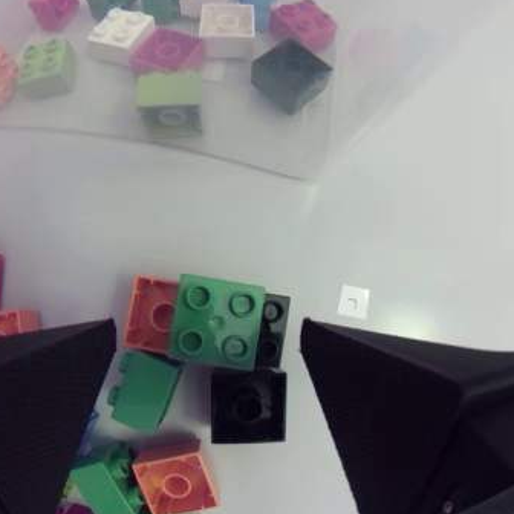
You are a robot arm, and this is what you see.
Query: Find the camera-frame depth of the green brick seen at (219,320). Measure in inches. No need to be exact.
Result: 5 in
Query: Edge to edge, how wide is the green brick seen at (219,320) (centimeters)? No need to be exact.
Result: 3 cm
